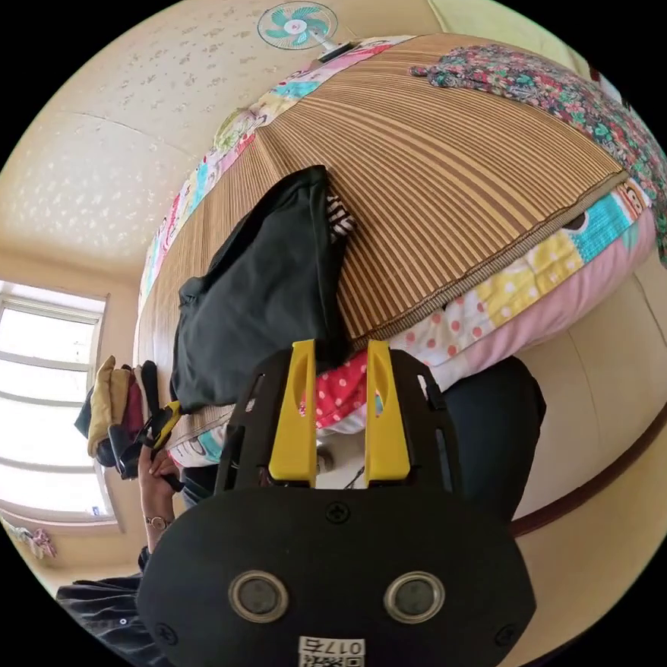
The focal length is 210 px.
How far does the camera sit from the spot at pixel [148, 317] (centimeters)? 81.8 centimeters.
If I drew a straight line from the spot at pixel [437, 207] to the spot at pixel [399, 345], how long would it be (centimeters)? 14.1 centimeters.
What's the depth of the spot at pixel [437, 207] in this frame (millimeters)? 174 millimeters.
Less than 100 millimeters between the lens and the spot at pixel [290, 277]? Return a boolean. False
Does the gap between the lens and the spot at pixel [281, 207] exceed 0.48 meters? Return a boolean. False
